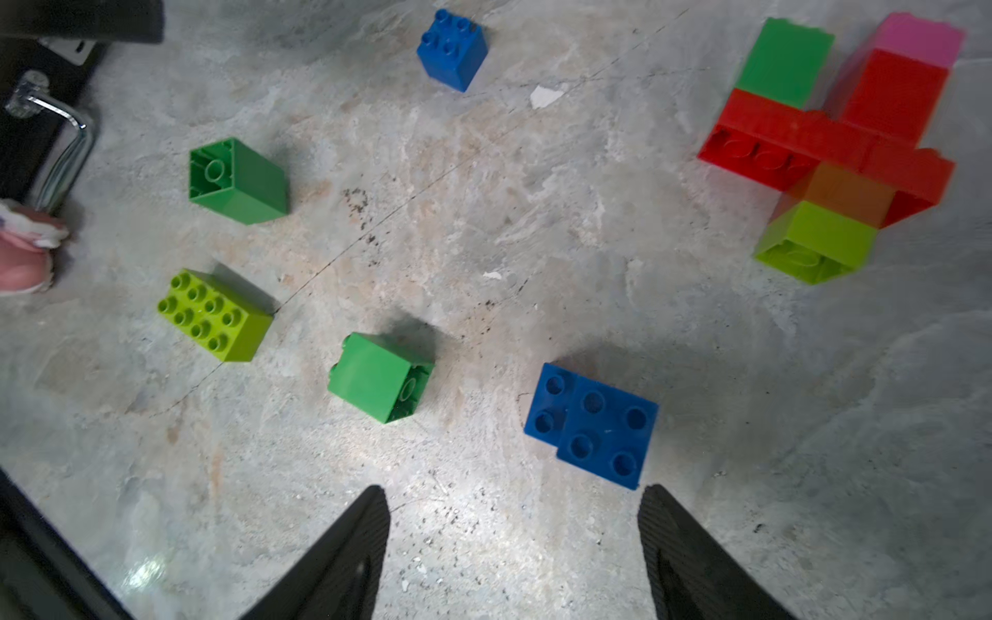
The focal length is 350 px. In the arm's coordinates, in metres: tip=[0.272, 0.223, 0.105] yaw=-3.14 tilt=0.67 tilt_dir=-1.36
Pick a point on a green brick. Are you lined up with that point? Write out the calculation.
Green brick: pixel (235, 182)
Spot straight below the gripper: (535, 441)
Offset right in the image ≈ -0.176 m
Offset up in the image ≈ 0.137 m
Image right, in the arm's axes = (cos(yaw), sin(yaw)) = (cos(-3.14), sin(-3.14)) = (-1.000, -0.002)
Image up, in the arm's axes = (-sin(yaw), cos(yaw)) = (0.002, -1.000)
Move = offset right * image right + offset up * image up = -0.176 * (-1.000, -0.002) + 0.137 * (0.002, -1.000) = (0.176, -0.137) m
New position = tip + move = (0.272, 0.223) + (0.176, -0.137) = (0.448, 0.086) m
Distance to move = sqrt(0.176^2 + (-0.137)^2) = 0.223 m
Lined up (within 0.02 m)? 0.223 >= 0.02, so no
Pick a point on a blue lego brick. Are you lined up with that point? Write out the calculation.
Blue lego brick: pixel (452, 50)
Spot straight below the gripper: (535, 441)
Offset right in the image ≈ -0.049 m
Offset up in the image ≈ 0.218 m
Image right, in the arm's axes = (cos(yaw), sin(yaw)) = (cos(-3.14), sin(-3.14)) = (-1.000, -0.002)
Image up, in the arm's axes = (-sin(yaw), cos(yaw)) = (0.002, -1.000)
Move = offset right * image right + offset up * image up = -0.049 * (-1.000, -0.002) + 0.218 * (0.002, -1.000) = (0.049, -0.218) m
New position = tip + move = (0.272, 0.223) + (0.049, -0.218) = (0.321, 0.005) m
Distance to move = sqrt(0.049^2 + (-0.218)^2) = 0.223 m
Lined up (within 0.02 m)? 0.223 >= 0.02, so no
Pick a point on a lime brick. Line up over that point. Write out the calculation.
Lime brick: pixel (201, 306)
Spot straight below the gripper: (535, 441)
Offset right in the image ≈ -0.210 m
Offset up in the image ≈ 0.070 m
Image right, in the arm's axes = (cos(yaw), sin(yaw)) = (cos(-3.14), sin(-3.14)) = (-1.000, -0.002)
Image up, in the arm's axes = (-sin(yaw), cos(yaw)) = (0.002, -1.000)
Move = offset right * image right + offset up * image up = -0.210 * (-1.000, -0.002) + 0.070 * (0.002, -1.000) = (0.210, -0.070) m
New position = tip + move = (0.272, 0.223) + (0.210, -0.070) = (0.482, 0.153) m
Distance to move = sqrt(0.210^2 + (-0.070)^2) = 0.221 m
Lined up before the move (within 0.02 m)? 0.221 >= 0.02, so no
